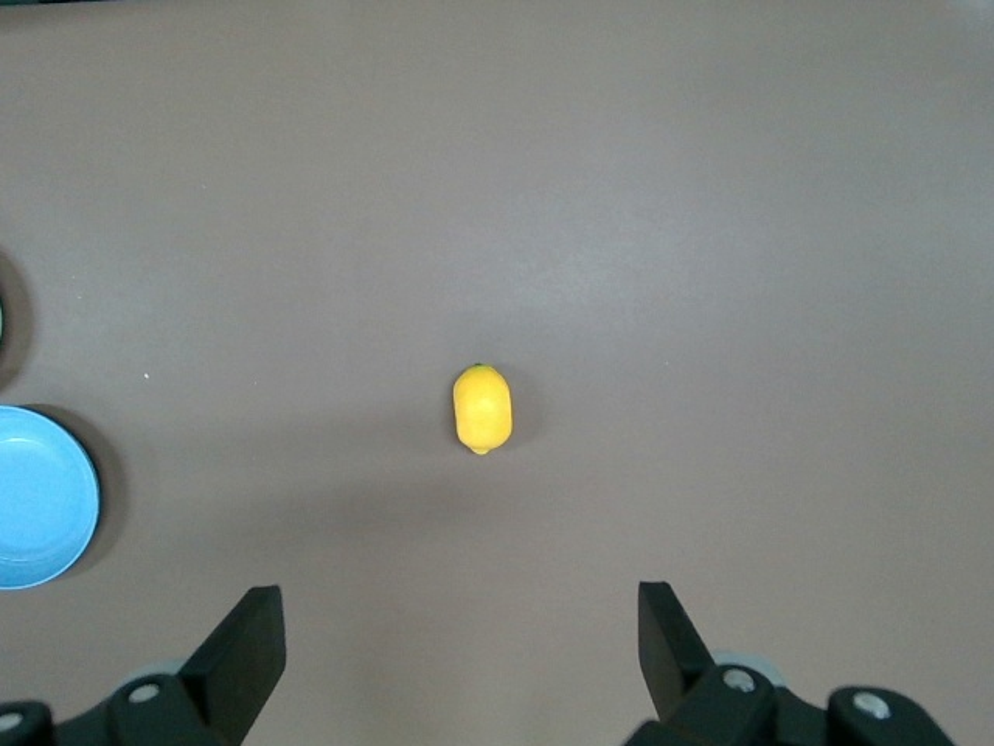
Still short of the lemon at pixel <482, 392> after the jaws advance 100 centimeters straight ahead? nope
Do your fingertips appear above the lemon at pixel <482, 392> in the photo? nope
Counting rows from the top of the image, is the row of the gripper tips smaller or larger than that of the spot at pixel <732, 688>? smaller
